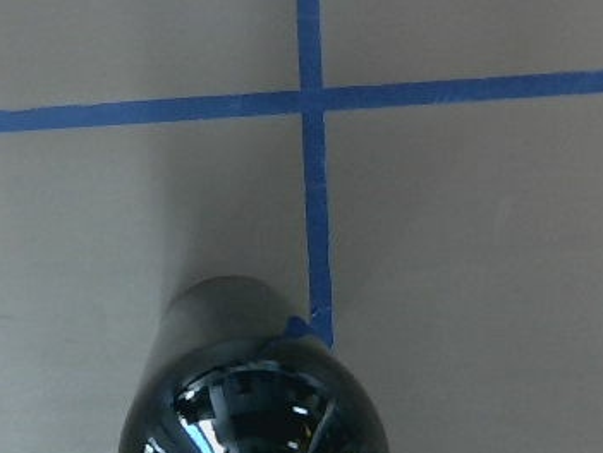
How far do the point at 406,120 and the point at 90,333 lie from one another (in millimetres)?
168

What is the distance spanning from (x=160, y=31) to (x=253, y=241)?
99mm

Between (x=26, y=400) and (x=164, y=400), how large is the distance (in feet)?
0.565

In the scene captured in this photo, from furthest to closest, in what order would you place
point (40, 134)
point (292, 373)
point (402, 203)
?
point (402, 203) > point (40, 134) > point (292, 373)

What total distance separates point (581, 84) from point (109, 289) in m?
0.226

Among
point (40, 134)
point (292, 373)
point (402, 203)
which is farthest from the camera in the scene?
point (402, 203)

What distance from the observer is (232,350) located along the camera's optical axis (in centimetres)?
20.6

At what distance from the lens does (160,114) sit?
344mm

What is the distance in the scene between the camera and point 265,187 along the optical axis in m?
0.352

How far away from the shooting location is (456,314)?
14.42 inches

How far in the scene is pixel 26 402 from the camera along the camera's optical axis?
0.344 metres

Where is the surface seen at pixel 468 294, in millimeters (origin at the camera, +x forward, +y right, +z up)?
(366, 74, -31)

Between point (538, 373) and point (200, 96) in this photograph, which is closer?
point (200, 96)

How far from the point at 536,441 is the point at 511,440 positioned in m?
0.012

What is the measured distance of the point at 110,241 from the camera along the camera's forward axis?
1.131ft

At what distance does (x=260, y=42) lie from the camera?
34.8 cm

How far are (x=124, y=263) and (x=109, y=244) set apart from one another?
0.43 inches

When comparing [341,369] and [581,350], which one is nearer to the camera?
[341,369]

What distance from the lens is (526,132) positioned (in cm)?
36.5

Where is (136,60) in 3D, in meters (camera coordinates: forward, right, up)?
(0.342, -0.071, 0.072)

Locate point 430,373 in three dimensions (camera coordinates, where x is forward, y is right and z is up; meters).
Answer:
(0.367, 0.058, -0.067)

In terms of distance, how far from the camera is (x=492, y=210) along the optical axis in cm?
36.5

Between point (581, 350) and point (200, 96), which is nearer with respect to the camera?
point (200, 96)
